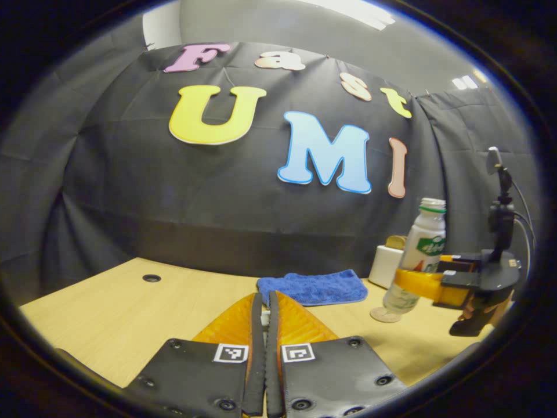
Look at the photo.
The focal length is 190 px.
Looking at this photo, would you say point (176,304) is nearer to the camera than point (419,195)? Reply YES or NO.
YES

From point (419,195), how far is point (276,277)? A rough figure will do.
0.80 metres

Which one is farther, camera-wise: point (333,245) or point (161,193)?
Point (333,245)

